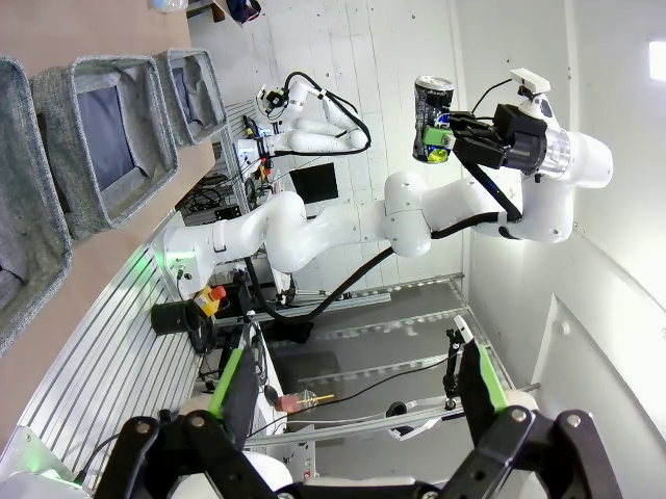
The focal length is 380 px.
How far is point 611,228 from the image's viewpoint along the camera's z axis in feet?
5.598

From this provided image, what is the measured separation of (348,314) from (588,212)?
2.711 meters

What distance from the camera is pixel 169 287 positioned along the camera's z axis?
3.124 feet

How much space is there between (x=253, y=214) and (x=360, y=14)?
3.049m

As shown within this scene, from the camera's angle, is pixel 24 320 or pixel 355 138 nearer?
pixel 24 320

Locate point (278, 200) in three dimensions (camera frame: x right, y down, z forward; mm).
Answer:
(-159, -148, 992)

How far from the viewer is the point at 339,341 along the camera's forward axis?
12.091ft

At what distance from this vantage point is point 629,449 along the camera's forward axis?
152.4cm

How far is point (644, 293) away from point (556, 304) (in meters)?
0.936

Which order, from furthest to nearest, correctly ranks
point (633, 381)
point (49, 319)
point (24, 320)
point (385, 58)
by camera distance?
point (385, 58), point (633, 381), point (49, 319), point (24, 320)

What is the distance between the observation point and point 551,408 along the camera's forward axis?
2506 millimetres

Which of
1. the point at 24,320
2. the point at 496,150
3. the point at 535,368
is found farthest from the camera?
the point at 535,368

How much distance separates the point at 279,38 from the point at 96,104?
322.0 centimetres

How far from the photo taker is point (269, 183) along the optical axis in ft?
8.055

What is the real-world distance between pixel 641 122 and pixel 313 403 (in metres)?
2.020

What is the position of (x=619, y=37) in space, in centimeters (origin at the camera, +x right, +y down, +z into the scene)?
(141.7, -109.7, 127.4)

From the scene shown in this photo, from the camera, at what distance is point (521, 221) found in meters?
0.634

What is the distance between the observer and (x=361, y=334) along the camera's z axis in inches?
147.61

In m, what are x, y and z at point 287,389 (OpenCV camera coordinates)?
(-0.449, 1.192, 3.207)

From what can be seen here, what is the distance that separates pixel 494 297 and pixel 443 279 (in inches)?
35.76

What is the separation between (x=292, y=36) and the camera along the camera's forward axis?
3.134m

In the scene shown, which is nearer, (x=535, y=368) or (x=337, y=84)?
(x=535, y=368)

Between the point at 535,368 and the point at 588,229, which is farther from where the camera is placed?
the point at 535,368
